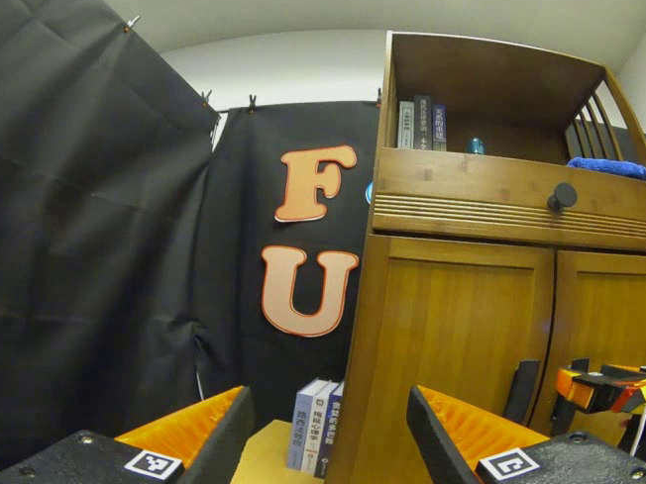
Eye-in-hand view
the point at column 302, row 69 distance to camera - 181.0 centimetres.
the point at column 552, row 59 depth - 51.7 centimetres.
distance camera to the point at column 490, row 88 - 70.5 centimetres.
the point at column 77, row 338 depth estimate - 54.6 centimetres.
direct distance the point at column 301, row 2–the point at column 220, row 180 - 181.5 centimetres.
